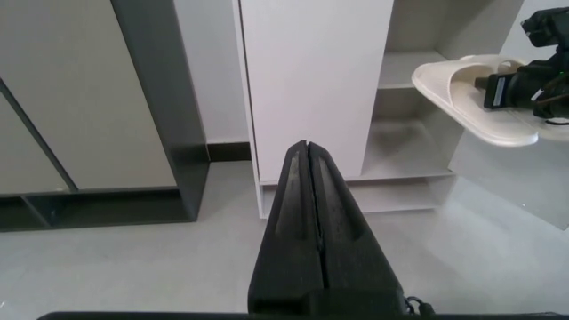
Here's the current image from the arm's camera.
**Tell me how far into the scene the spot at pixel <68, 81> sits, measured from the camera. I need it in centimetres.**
56.2 cm.

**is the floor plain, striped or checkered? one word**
Plain

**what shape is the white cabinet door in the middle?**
upright rectangle

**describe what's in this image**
A black gripper points toward pale cabinets and open shelves on a light grey floor, with a cream-colored object by another black device at the right.

